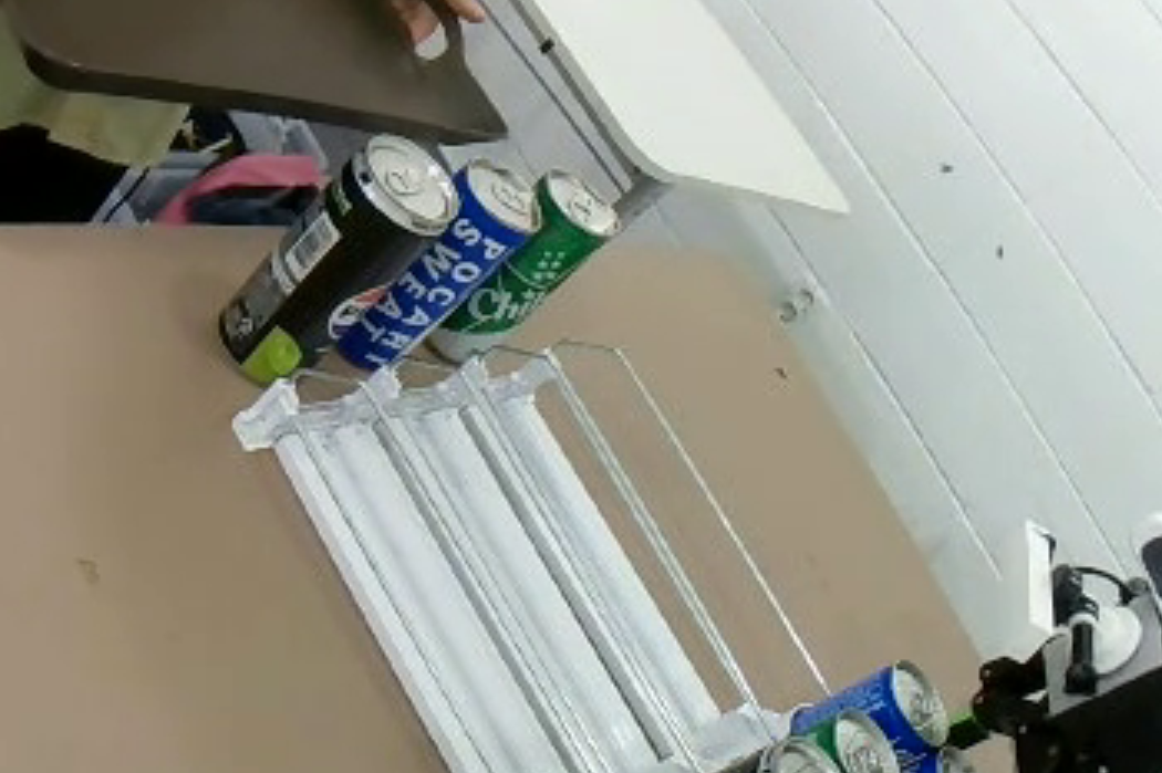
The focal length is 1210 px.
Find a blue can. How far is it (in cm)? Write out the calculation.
Position in the image: (496, 207)
Edges: (377, 365), (518, 172)
Apparent span = sqrt((518 - 377)^2 + (365 - 172)^2) = 239 px
Physical span: about 12.7 cm
Depth = focal length * physical span / apparent span = 1210 * 12.7 / 239 = 64.3 cm
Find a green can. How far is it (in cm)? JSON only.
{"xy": [579, 220], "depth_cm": 64.6}
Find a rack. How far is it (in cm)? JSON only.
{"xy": [459, 489], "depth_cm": 65.8}
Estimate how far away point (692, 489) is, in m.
0.860
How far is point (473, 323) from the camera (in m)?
0.702
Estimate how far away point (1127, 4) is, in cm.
167.4
